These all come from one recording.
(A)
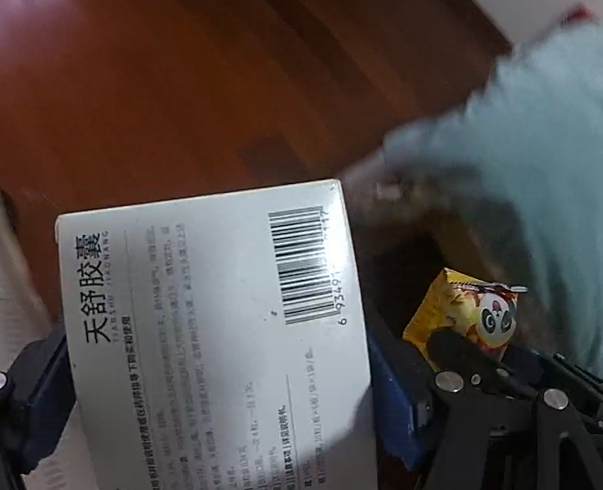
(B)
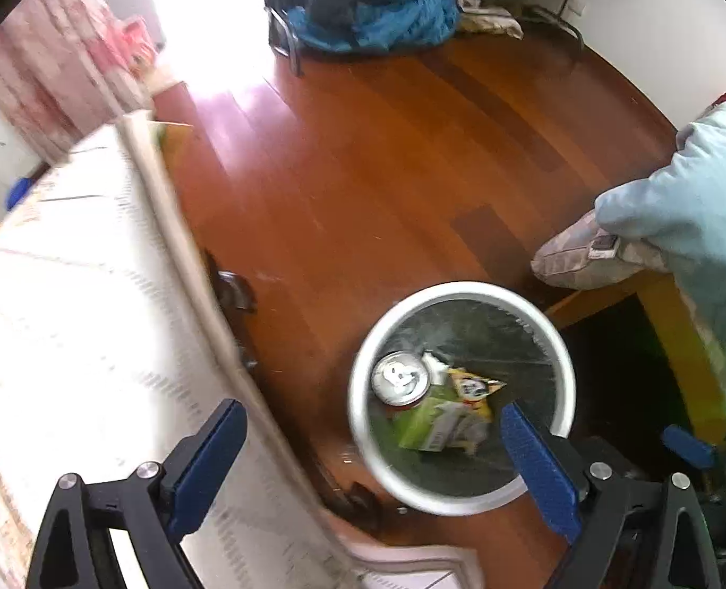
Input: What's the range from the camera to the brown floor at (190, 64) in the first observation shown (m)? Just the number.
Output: 0.777
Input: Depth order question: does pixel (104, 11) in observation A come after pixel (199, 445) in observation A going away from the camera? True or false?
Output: True.
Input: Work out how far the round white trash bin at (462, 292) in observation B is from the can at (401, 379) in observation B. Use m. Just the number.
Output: 0.112
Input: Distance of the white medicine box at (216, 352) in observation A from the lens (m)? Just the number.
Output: 0.082
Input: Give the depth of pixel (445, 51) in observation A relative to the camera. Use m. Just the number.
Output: 1.252
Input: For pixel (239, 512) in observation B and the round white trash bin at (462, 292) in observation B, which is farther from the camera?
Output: round white trash bin at (462, 292) in observation B
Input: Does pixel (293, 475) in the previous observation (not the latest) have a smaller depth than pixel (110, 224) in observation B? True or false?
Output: True.
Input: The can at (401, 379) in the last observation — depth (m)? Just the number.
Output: 0.310
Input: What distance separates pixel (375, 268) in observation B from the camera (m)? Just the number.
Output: 0.634
